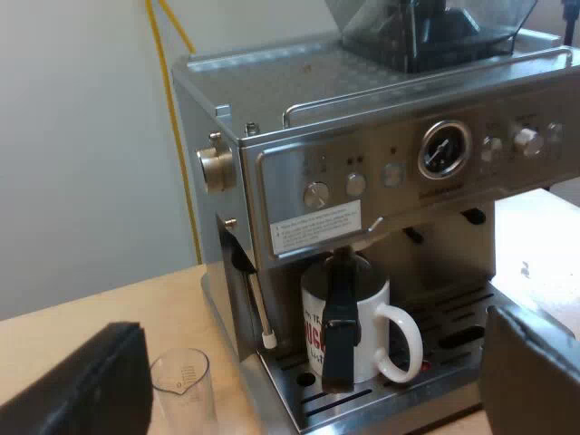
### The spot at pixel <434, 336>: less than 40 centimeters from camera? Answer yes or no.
no

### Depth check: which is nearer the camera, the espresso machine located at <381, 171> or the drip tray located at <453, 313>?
the espresso machine

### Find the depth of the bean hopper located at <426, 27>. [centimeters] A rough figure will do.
around 43 centimeters

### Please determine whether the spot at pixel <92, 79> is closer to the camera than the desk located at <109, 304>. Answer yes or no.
no

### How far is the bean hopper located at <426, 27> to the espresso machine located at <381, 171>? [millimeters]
around 130 millimeters

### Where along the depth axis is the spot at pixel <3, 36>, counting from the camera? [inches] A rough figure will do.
around 32 inches

